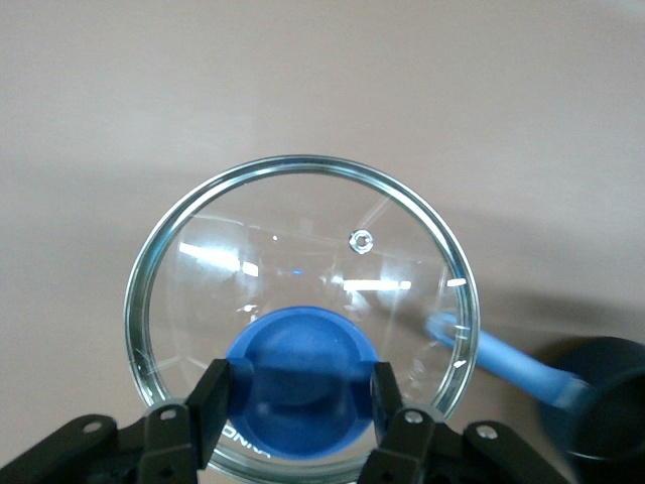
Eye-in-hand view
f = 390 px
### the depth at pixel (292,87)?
around 42.6 cm

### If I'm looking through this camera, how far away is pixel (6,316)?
around 49.3 cm

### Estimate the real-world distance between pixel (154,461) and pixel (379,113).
around 40.1 cm

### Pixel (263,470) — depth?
around 19.8 cm

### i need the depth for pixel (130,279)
around 18.0 cm

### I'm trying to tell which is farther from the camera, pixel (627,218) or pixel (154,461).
pixel (627,218)

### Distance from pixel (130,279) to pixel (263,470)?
around 11.6 cm

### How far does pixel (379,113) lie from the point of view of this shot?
around 42.5 cm

